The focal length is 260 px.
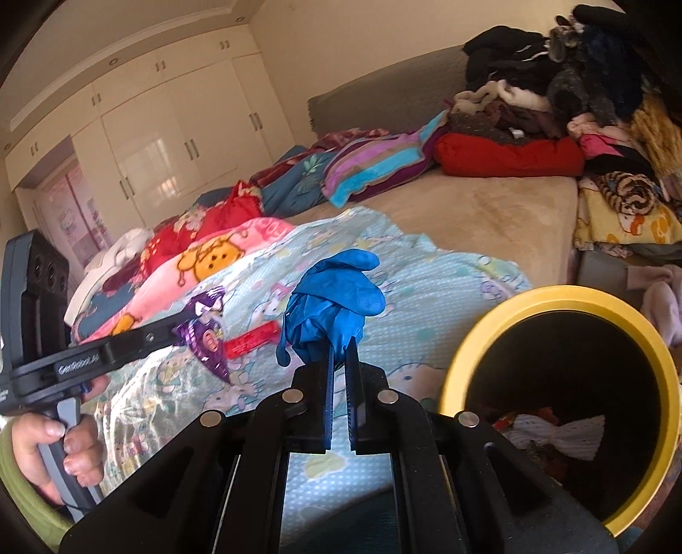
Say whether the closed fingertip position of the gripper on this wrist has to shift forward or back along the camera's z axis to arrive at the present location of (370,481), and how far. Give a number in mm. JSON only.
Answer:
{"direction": "forward", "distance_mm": 58}

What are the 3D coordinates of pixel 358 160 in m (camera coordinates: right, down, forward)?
(0.063, -0.388, 0.789)

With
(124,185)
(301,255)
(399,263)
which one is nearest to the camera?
(399,263)

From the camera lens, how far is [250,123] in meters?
2.48

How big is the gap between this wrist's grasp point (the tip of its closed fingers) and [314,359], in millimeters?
18

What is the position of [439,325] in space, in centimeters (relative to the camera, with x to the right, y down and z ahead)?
(11.8, 5.3, 28.9)

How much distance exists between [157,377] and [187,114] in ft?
9.40

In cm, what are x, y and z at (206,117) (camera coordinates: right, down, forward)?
(-144.0, -176.5, 216.2)

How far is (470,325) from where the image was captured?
276 millimetres

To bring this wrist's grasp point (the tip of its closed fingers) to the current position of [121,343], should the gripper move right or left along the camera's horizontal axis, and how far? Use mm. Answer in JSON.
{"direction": "left", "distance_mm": 124}

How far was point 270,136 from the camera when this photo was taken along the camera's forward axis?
2.68m

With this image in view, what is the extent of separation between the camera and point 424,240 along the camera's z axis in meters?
0.43

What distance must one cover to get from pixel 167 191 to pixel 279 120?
1.55 metres

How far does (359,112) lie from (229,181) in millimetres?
1659

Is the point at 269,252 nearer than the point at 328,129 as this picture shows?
Yes

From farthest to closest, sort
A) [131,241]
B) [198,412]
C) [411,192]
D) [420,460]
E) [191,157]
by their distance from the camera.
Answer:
[191,157]
[131,241]
[411,192]
[198,412]
[420,460]

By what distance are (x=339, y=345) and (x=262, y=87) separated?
3.38 metres

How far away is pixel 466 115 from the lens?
0.68 metres

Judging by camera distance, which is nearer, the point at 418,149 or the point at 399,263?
the point at 399,263

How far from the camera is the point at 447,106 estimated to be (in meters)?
0.77

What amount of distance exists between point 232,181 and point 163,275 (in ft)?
7.71

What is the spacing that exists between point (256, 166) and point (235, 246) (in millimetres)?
2459

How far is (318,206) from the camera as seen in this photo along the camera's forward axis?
0.98 metres

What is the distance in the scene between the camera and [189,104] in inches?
78.47

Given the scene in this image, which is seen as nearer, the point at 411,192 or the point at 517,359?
the point at 517,359

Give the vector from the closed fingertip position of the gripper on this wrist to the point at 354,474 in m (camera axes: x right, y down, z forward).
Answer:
(0.013, 0.142, 0.061)

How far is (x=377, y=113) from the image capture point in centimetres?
153.3
